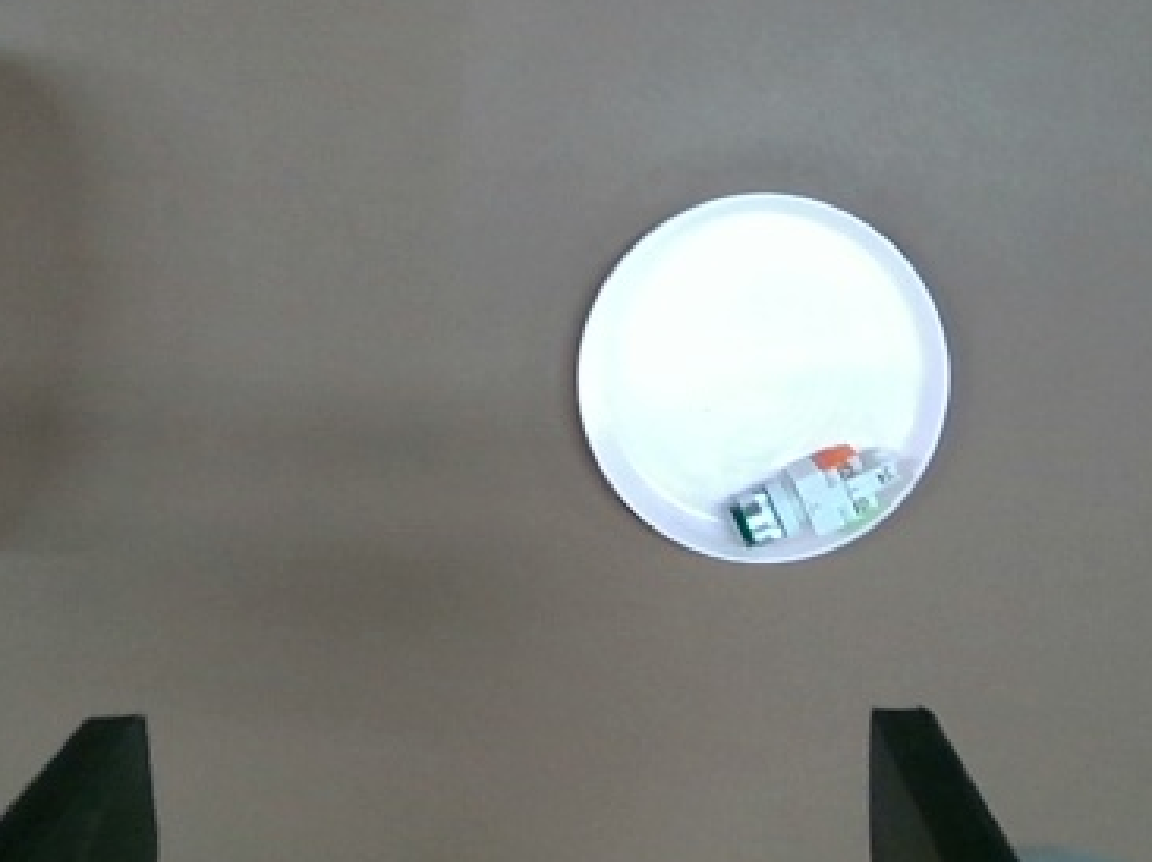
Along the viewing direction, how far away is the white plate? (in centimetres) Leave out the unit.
62

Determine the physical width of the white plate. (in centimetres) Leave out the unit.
19

